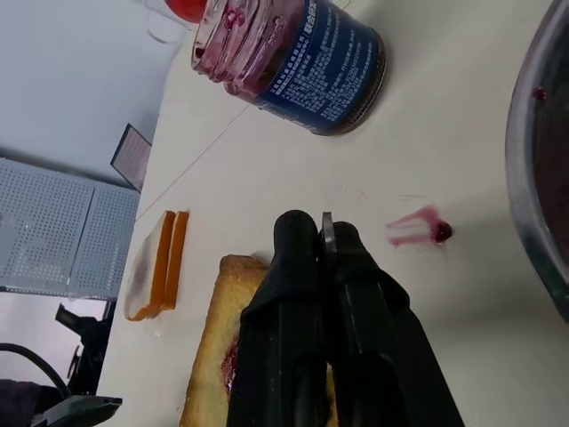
What's the distance from my viewpoint to the point at (244, 351)?
Answer: 0.063m
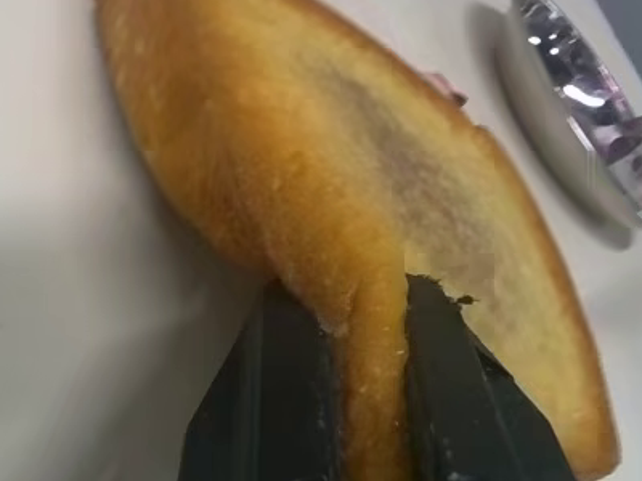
What's the distance from my viewpoint to the point at (318, 61)?
Answer: 0.125m
